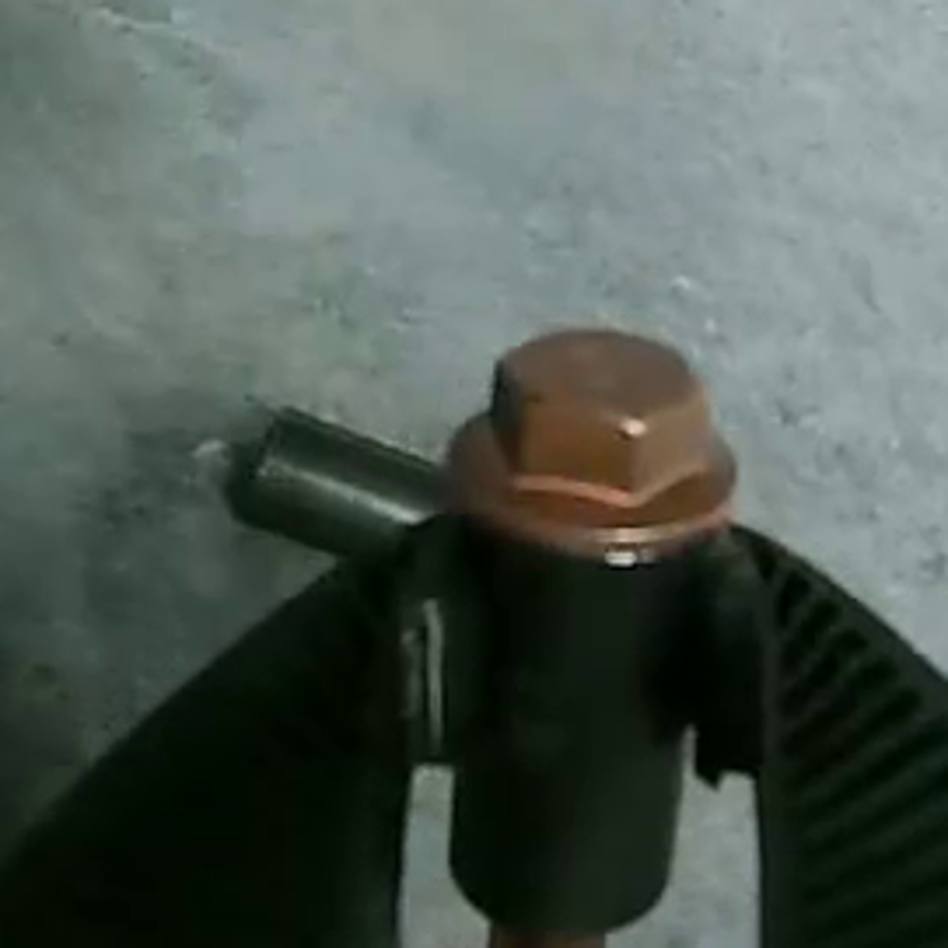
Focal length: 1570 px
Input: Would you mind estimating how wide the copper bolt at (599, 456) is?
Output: 2.1 centimeters
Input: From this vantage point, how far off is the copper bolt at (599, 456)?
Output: 11.3 centimeters
